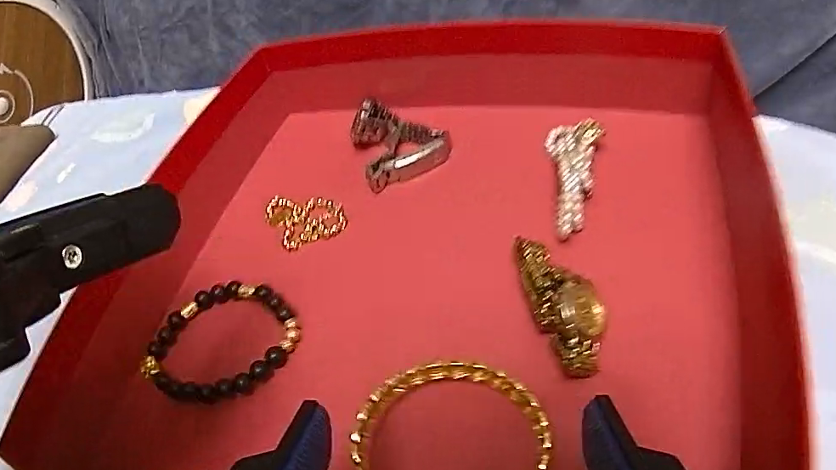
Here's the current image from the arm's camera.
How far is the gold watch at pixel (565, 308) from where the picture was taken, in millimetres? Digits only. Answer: 166
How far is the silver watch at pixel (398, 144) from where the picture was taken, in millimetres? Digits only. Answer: 244
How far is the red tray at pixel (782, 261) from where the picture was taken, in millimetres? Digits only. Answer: 122
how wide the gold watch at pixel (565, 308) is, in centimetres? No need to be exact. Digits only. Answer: 2
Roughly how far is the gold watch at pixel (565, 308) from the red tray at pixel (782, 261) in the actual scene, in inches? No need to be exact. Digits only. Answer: 3
